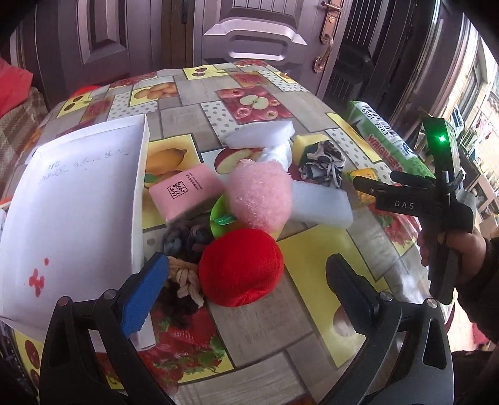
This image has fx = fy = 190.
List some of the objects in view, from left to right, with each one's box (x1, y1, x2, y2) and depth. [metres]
- pink tissue pack: [149, 163, 224, 222]; 0.184 m
- beige braided hair tie: [167, 256, 204, 307]; 0.136 m
- red plush ball: [198, 228, 284, 307]; 0.118 m
- white foam block: [224, 120, 295, 149]; 0.236 m
- pink fuzzy ball: [226, 160, 292, 233]; 0.147 m
- white foam block: [291, 180, 353, 229]; 0.213 m
- green Wrigley's box: [346, 101, 434, 177]; 0.436 m

